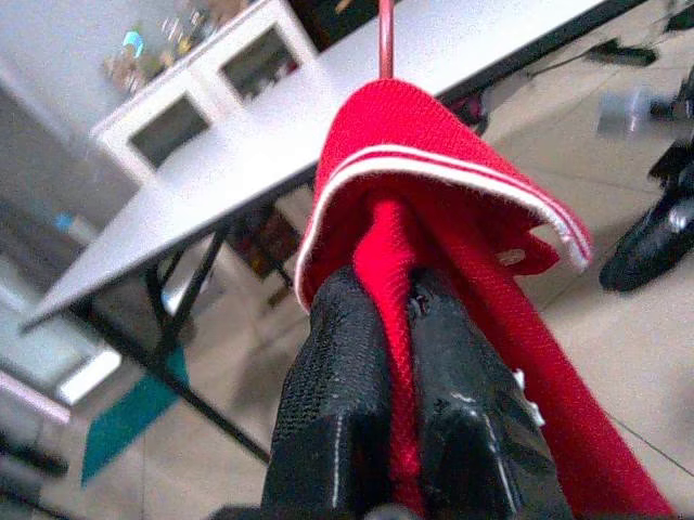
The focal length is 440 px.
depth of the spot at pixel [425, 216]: 8.6 centimetres
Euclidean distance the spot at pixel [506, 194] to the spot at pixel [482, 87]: 45.5 centimetres
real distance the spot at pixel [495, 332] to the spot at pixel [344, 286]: 3.5 centimetres
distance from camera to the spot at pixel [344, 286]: 7.3 centimetres
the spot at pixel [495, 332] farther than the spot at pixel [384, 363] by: 2.8 centimetres
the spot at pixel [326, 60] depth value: 94.4 centimetres
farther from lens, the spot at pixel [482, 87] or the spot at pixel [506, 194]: The spot at pixel [482, 87]
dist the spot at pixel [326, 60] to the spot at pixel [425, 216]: 95.8 centimetres
